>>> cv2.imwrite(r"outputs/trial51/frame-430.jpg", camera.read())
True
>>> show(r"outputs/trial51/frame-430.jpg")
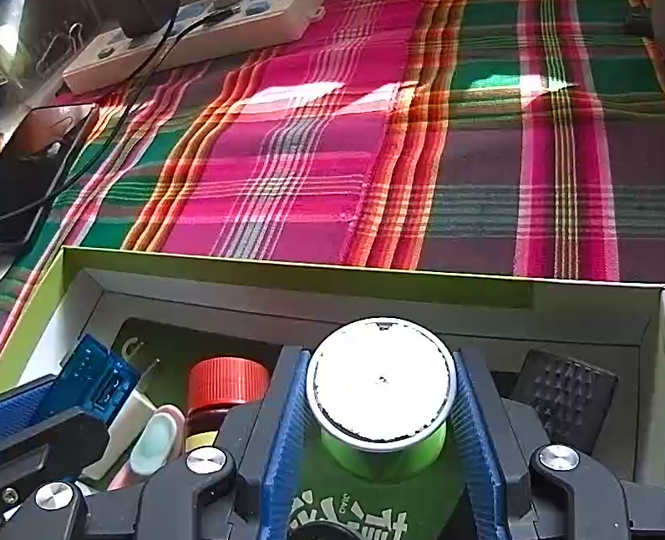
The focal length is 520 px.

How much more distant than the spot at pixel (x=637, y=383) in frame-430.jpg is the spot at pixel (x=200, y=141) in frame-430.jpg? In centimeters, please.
15.1
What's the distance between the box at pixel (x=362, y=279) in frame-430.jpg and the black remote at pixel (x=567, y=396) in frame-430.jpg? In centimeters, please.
7.0
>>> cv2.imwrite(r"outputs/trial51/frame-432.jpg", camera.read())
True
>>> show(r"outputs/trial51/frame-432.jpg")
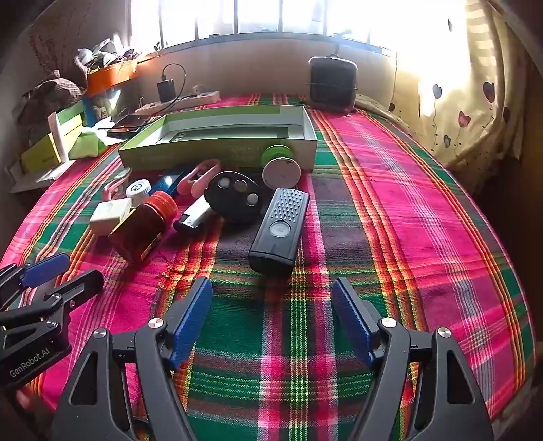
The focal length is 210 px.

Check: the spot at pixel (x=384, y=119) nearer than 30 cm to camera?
no
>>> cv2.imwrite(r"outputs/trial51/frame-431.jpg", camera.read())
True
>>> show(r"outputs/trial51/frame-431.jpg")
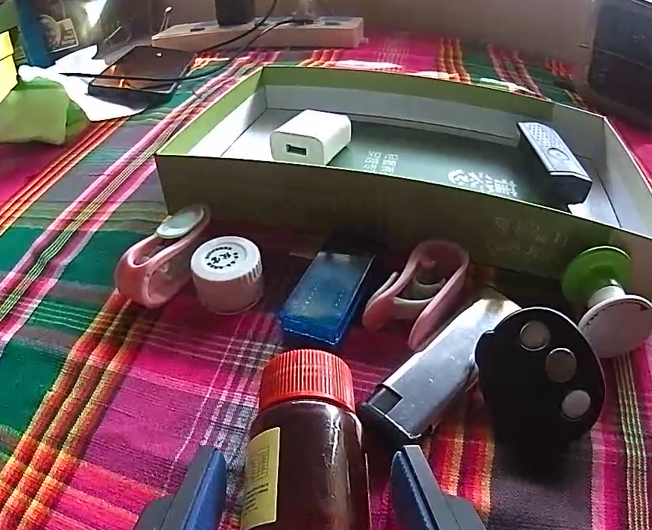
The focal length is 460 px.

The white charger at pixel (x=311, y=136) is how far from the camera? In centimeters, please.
24.1
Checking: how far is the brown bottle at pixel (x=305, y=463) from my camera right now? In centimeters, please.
9.8
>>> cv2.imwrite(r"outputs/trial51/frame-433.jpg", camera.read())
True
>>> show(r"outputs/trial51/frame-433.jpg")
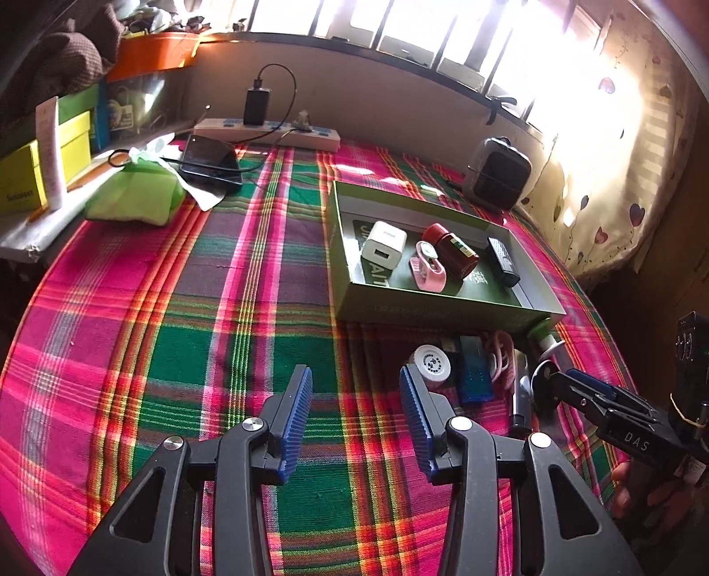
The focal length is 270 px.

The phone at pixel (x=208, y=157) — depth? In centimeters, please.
25.8
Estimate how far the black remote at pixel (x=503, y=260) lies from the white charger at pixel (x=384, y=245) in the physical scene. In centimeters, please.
15.3
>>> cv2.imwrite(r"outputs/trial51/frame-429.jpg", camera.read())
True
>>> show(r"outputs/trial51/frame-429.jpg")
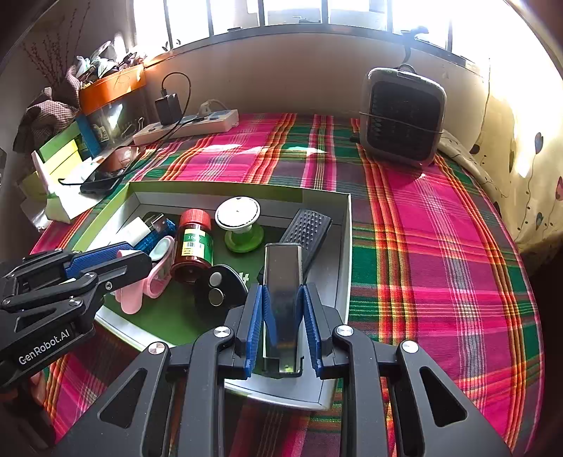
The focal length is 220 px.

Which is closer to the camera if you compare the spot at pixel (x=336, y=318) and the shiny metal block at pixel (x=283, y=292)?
spot at pixel (x=336, y=318)
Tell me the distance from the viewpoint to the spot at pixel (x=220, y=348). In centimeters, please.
7.1
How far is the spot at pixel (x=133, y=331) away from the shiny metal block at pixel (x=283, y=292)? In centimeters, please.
12.1
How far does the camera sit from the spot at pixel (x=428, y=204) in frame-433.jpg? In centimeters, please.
28.1
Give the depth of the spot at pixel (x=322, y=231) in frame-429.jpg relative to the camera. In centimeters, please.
15.2
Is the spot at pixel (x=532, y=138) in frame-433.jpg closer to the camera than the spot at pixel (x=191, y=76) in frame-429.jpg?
no
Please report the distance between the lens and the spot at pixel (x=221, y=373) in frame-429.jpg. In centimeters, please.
6.4
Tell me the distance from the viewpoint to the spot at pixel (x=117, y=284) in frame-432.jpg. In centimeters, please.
11.9
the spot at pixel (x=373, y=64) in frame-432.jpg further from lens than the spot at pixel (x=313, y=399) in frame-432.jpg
yes
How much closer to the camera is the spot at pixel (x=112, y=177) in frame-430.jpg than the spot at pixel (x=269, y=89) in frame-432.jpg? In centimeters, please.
25.0
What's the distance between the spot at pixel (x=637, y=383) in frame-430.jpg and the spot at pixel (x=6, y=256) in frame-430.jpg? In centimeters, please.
35.2
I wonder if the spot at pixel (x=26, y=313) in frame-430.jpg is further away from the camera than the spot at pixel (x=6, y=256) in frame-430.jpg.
no
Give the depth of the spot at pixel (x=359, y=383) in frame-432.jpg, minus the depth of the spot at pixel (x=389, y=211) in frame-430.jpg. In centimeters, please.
-13.5
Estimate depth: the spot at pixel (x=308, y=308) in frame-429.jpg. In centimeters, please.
9.6
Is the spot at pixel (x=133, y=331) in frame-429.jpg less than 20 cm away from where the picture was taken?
yes
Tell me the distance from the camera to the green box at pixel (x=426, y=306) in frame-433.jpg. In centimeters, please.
17.8
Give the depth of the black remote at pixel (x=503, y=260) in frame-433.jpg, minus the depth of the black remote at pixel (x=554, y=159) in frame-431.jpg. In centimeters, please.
4.5
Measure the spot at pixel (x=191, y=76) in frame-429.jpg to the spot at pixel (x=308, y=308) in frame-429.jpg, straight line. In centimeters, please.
61.4
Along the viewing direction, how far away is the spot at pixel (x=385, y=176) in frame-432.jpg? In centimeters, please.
21.8
